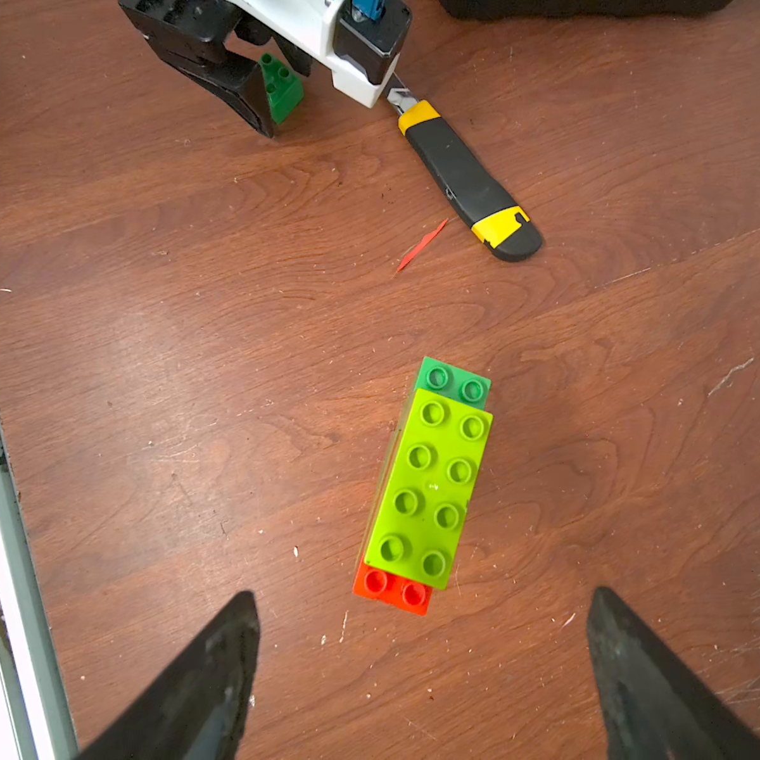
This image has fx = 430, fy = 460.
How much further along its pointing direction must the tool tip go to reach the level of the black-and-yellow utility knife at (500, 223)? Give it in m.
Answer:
0.273 m ahead.
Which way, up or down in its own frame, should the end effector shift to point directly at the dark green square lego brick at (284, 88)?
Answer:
In the gripper's frame, the vertical direction toward the dark green square lego brick at (284, 88) is up.
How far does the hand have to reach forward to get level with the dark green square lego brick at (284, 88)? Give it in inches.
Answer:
Estimated 11.9 in.
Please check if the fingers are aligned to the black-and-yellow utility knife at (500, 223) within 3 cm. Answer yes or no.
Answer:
No.
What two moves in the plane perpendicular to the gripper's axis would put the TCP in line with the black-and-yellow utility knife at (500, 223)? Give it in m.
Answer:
Move 0.053 m to the right and 0.038 m up.
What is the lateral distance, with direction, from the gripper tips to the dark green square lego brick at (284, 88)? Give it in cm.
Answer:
Best guess: 10.7 cm to the left.
